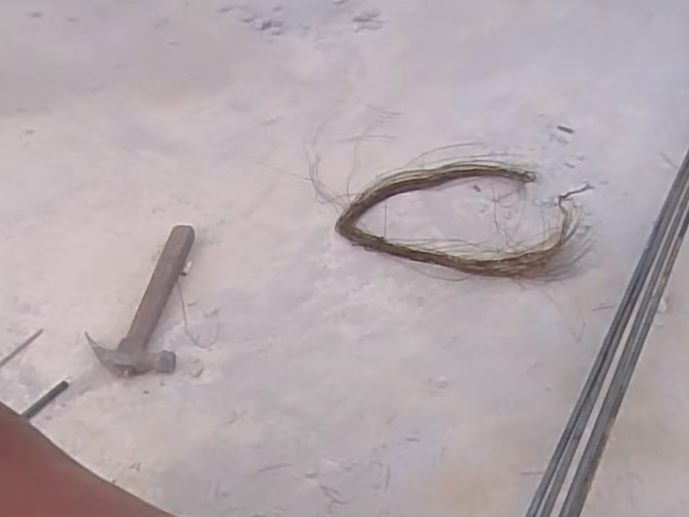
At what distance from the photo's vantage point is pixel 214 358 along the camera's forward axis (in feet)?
3.20

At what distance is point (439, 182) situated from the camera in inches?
48.89

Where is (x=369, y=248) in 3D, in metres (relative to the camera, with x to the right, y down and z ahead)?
(0.044, -0.017, 1.135)

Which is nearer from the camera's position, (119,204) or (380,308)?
(380,308)

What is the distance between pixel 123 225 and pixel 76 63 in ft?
2.55

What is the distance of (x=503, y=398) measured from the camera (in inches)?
35.80

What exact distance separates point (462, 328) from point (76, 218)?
0.72 m

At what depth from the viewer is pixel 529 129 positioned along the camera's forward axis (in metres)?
1.60

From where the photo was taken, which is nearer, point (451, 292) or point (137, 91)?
point (451, 292)

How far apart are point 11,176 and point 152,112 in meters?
0.33

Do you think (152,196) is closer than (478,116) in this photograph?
Yes

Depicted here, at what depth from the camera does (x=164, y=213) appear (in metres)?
1.19

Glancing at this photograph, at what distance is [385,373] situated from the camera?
0.96m

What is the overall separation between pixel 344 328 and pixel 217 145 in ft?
1.80

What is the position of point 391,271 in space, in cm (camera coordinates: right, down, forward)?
(8.1, 2.2, 109.7)

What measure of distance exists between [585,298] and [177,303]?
663 mm

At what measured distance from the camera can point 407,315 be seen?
1.03 m

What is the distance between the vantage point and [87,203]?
1.24 metres

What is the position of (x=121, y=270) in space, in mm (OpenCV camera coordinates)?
(-370, 20, 1092)

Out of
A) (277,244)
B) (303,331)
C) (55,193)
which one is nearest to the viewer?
(303,331)

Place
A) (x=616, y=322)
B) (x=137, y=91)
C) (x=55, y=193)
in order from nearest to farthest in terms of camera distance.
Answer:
(x=616, y=322) → (x=55, y=193) → (x=137, y=91)

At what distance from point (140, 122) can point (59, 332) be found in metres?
0.60

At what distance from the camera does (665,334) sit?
3.247ft
